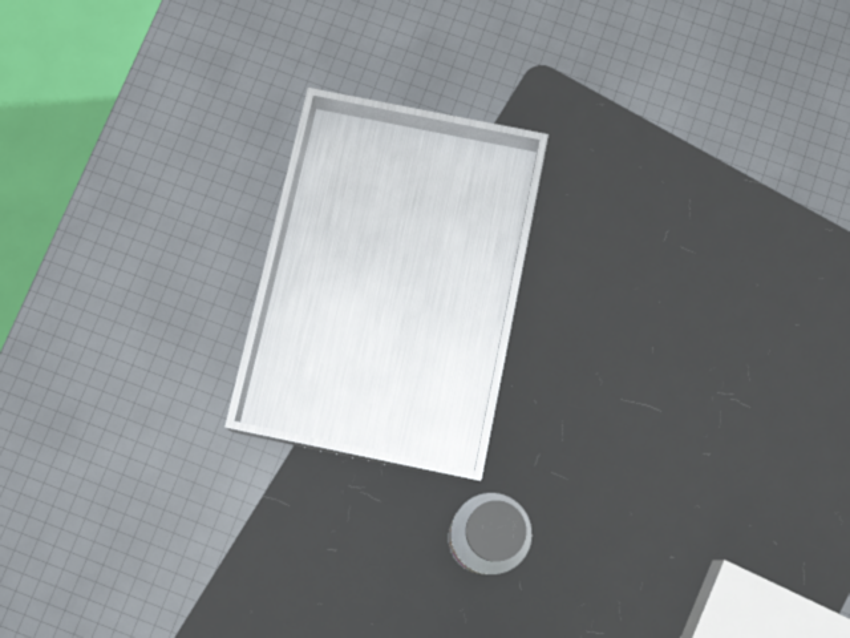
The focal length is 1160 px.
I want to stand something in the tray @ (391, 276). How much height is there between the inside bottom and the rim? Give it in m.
Around 0.022 metres

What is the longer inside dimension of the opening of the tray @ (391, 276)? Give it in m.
Around 0.212 metres

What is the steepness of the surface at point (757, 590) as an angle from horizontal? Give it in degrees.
Around 0 deg

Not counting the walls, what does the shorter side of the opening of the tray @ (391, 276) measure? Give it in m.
Around 0.146 metres

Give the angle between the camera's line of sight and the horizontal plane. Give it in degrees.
Around 78 deg

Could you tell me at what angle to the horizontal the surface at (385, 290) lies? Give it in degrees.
Around 0 deg

